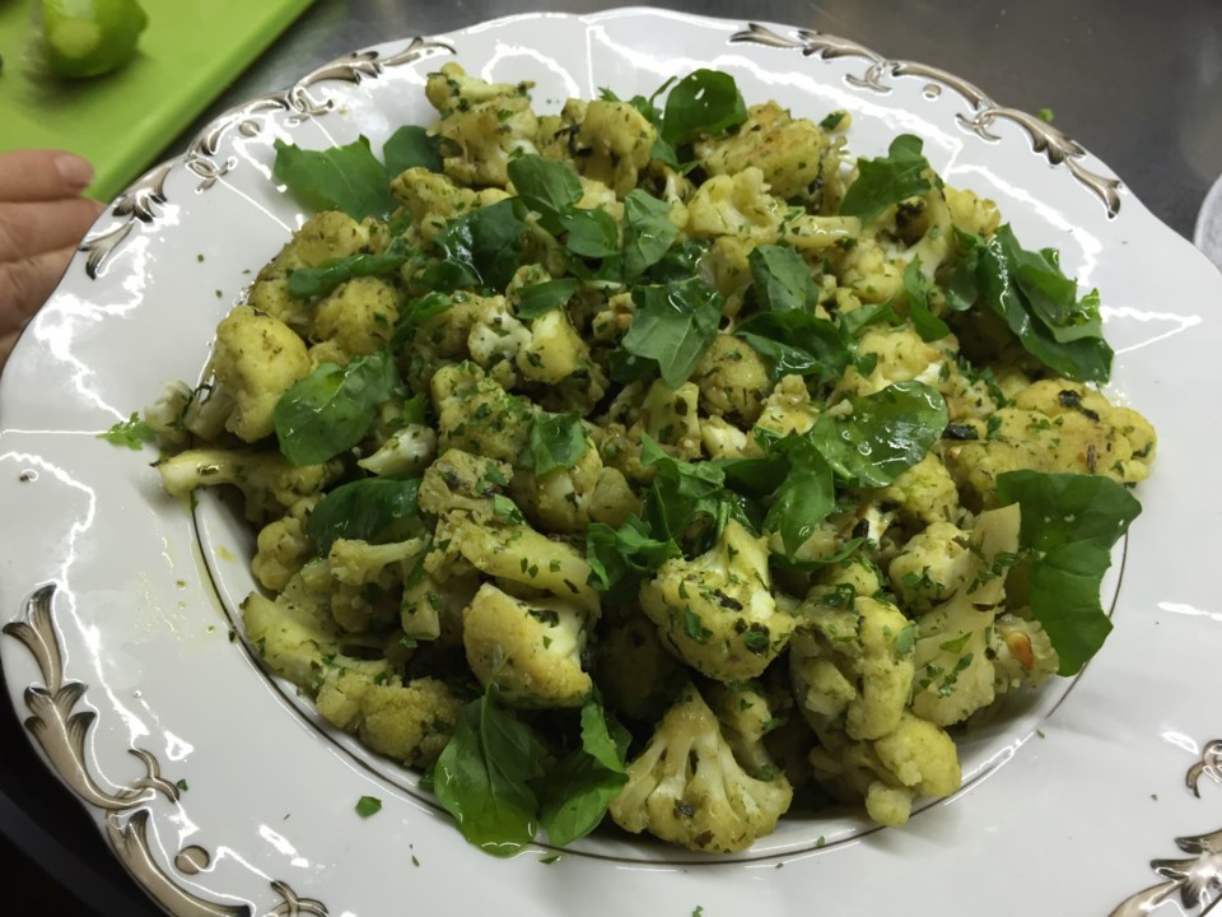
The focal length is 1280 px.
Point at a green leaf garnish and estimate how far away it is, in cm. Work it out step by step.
Location: (1068, 553)
Opposite edges: (1060, 474), (1076, 673)
Size in the image = sqrt((1076 - 1060)^2 + (673 - 474)^2) = 200 px
Physical size ≈ 4.7 cm
Distance from the camera = focal length * physical size / size in the image = 1280 * 4.7 / 200 = 30.1 cm
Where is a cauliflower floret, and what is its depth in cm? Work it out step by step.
Location: (965, 627)
Opposite edges: (934, 721), (1006, 507)
Size in the image = sqrt((1006 - 934)^2 + (721 - 507)^2) = 226 px
Physical size ≈ 5.6 cm
Distance from the camera = focal length * physical size / size in the image = 1280 * 5.6 / 226 = 31.7 cm
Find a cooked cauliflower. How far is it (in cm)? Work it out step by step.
Location: (698, 786)
Opposite edges: (640, 753), (772, 828)
Size in the image = sqrt((772 - 640)^2 + (828 - 753)^2) = 152 px
Physical size ≈ 3.6 cm
Distance from the camera = focal length * physical size / size in the image = 1280 * 3.6 / 152 = 30.3 cm
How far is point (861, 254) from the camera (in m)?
0.382
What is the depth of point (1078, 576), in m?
0.301
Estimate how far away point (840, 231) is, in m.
0.379
